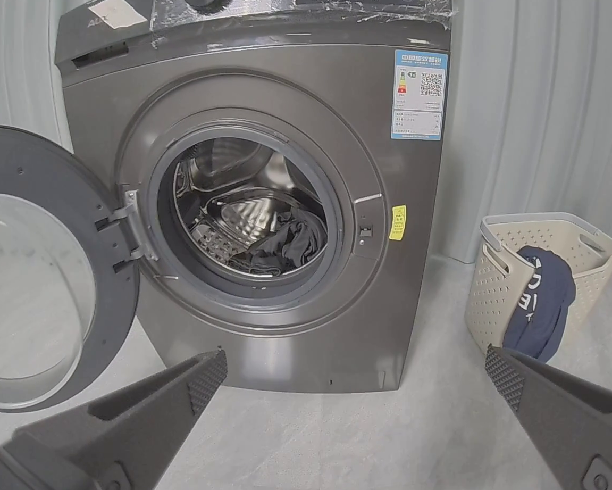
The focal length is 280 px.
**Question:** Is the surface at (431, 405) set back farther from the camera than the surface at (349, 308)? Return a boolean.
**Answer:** true

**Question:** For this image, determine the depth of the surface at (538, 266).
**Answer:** That's 42.4 cm.

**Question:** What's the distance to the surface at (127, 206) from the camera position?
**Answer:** About 42.1 cm from the camera.

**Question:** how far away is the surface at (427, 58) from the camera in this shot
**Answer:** Roughly 25.8 cm.

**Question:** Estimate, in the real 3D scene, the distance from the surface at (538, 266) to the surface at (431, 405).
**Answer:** Straight line: 40.9 cm.

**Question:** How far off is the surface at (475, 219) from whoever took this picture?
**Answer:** About 90.4 cm from the camera.

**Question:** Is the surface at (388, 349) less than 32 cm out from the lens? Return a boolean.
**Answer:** false

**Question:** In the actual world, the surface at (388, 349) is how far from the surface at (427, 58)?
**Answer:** Best guess: 50.7 cm.

